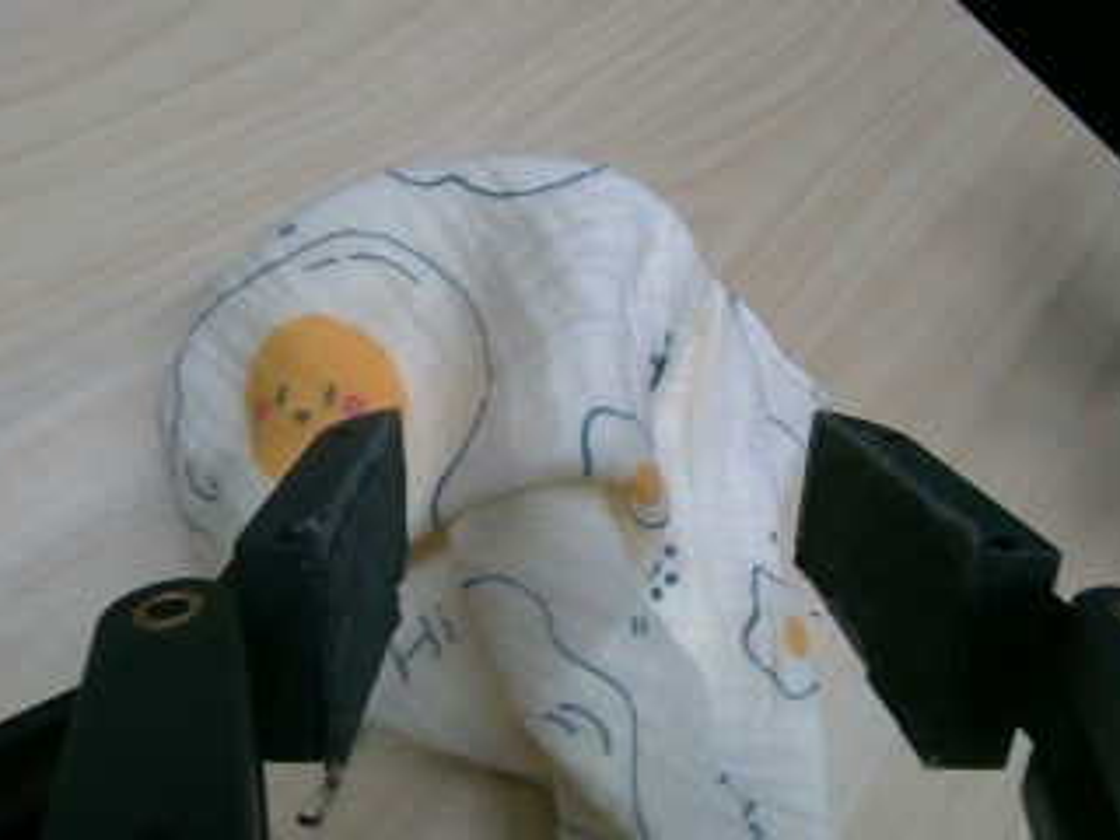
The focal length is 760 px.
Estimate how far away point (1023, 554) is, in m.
0.068
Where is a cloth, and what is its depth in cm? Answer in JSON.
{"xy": [484, 295], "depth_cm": 15.2}
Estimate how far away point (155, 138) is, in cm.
18.7
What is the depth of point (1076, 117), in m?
0.348
